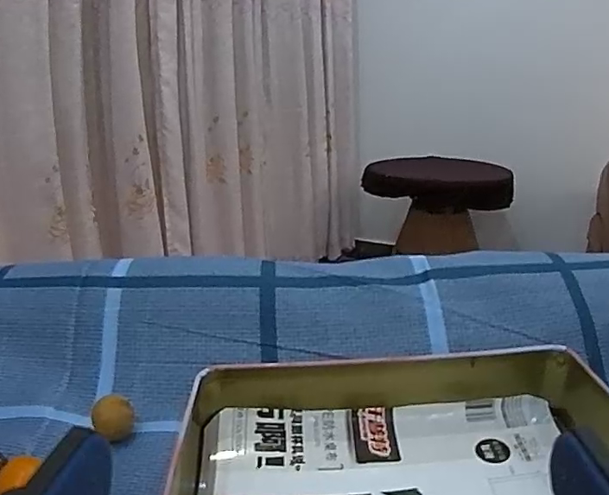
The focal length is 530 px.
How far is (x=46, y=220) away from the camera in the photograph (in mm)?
1180

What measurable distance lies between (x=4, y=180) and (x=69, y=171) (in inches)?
7.37

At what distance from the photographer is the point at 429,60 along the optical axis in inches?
93.84

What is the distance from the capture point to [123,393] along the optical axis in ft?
1.00

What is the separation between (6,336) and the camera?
328 millimetres

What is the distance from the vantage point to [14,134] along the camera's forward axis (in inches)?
42.74

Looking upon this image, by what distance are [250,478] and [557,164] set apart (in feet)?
7.85

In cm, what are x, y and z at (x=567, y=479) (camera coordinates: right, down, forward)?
(5.3, 4.6, 9.0)

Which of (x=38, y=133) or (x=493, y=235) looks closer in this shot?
(x=38, y=133)

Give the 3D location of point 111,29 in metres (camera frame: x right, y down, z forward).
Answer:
(-0.501, -0.566, 1.224)

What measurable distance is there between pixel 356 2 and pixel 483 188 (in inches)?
47.16

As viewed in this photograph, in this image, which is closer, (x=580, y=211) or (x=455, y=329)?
(x=455, y=329)

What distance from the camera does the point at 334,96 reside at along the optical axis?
2.35 meters

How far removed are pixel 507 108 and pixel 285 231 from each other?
1.18m

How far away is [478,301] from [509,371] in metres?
0.07

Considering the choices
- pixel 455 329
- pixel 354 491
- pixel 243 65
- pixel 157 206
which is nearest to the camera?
pixel 354 491

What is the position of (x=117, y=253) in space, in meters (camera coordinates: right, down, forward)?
(-0.523, 0.012, 1.422)

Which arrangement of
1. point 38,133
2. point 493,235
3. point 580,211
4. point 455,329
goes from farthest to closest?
point 493,235
point 580,211
point 38,133
point 455,329

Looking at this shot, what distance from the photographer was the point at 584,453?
0.282 ft

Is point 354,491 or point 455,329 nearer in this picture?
point 354,491

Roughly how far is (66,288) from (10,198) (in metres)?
0.94

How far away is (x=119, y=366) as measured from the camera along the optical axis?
1.039 feet

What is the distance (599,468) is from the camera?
0.265 feet
